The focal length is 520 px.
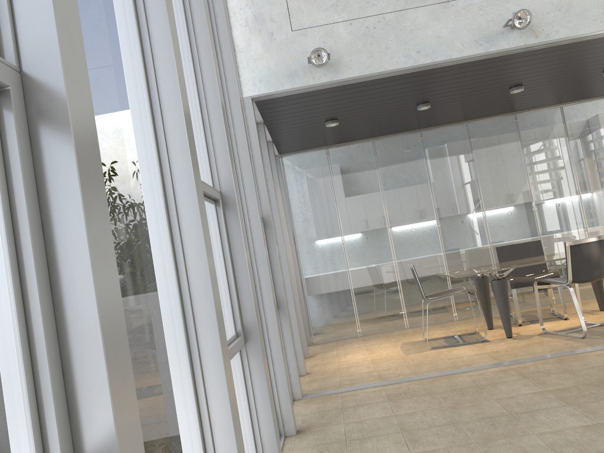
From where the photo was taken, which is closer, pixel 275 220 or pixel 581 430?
pixel 581 430

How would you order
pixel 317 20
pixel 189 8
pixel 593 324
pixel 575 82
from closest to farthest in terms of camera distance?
1. pixel 189 8
2. pixel 317 20
3. pixel 593 324
4. pixel 575 82

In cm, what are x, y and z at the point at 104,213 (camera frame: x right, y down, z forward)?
(-39, -3, 103)

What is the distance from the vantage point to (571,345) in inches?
186

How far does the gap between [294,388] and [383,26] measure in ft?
10.8

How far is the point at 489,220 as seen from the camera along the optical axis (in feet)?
23.8

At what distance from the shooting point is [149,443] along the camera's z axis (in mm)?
1349

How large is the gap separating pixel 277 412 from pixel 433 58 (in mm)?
3238

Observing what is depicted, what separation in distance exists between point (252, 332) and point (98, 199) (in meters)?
1.83

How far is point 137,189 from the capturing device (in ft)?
5.23

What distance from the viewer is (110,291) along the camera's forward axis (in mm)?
996

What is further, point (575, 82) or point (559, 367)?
point (575, 82)

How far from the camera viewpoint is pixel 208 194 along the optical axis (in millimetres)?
2518

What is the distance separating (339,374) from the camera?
520cm

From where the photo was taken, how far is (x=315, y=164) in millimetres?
7387

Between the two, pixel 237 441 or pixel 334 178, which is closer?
pixel 237 441

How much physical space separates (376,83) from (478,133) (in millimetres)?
2995

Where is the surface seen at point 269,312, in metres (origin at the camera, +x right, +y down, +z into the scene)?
(-0.22, 0.60, 3.65)

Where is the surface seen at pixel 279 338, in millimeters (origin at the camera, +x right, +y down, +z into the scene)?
(-154, 778, 3640)

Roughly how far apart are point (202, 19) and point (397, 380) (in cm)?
331

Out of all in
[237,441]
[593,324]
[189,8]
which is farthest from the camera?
[593,324]

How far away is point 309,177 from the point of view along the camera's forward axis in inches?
291

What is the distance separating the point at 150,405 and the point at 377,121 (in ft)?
18.0
